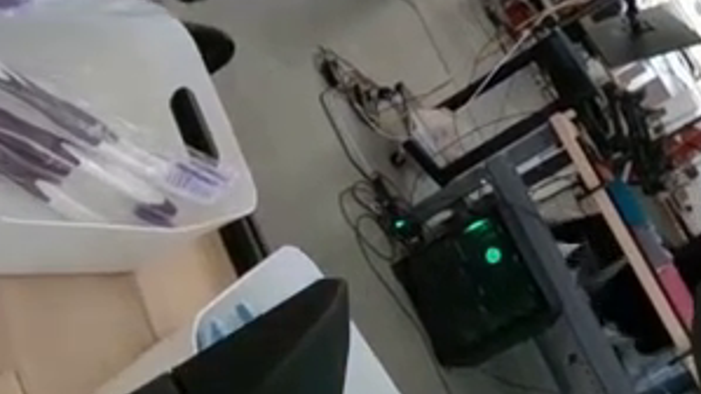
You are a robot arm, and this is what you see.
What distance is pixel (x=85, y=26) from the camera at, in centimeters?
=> 43 centimeters
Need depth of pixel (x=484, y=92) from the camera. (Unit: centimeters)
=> 363 centimeters
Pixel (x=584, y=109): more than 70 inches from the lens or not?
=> Yes
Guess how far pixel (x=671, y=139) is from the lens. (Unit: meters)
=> 3.61 meters
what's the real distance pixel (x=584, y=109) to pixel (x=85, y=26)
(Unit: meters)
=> 3.02 meters
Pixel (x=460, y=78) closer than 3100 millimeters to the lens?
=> No
